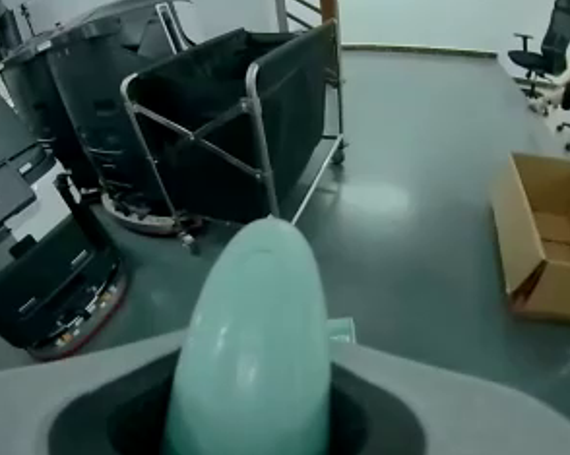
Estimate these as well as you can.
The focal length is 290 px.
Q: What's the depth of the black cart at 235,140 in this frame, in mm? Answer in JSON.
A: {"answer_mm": 803}
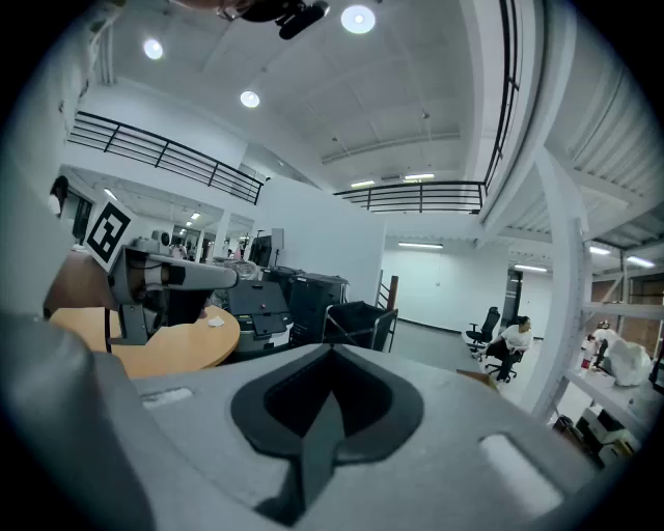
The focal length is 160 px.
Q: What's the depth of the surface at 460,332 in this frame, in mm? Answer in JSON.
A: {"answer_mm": 3387}
